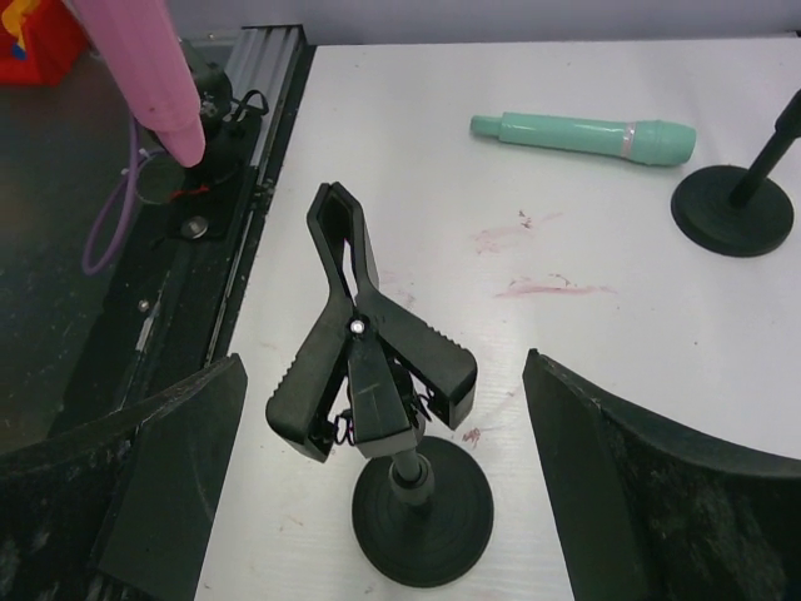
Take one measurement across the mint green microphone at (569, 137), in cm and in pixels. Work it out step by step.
Real size ~ 23.5 cm
Edges: (471, 132), (694, 145)
Size in the image = sqrt((694 - 471)**2 + (145 - 132)**2) = 223 px
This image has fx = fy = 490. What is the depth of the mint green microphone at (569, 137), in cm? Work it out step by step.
Depth = focal length * real size / size in the image = 490 * 23.5 / 223 = 51.6 cm
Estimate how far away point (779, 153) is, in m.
0.42
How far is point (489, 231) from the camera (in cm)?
51.1
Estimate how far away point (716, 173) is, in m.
0.50
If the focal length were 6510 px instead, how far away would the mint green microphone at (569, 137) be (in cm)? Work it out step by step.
Depth = focal length * real size / size in the image = 6510 * 23.5 / 223 = 686.0 cm
